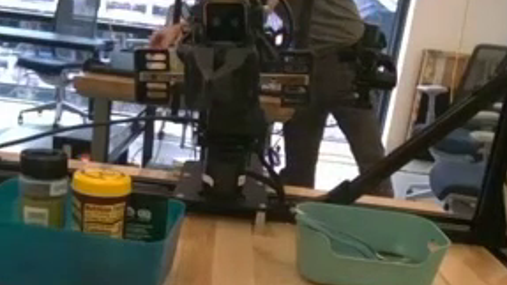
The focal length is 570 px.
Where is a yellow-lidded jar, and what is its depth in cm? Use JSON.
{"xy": [103, 184], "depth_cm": 47.2}
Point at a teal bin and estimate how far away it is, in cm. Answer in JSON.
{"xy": [405, 236], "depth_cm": 66.0}
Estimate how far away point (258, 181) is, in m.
0.795
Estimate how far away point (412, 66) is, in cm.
395.3
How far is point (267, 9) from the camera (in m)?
0.634
